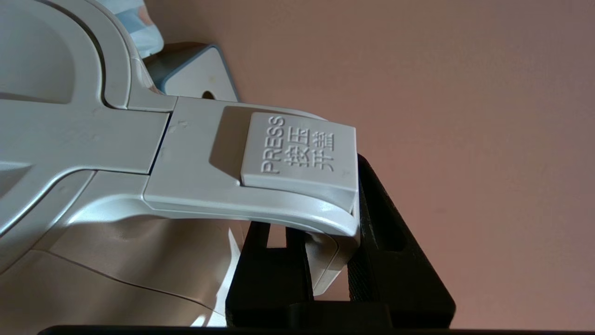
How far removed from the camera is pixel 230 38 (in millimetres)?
338

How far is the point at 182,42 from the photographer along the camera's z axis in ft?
1.166

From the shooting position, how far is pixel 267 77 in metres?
0.359

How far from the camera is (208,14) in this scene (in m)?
0.326

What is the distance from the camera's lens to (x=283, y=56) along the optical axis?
13.07 inches

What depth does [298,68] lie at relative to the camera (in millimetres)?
336
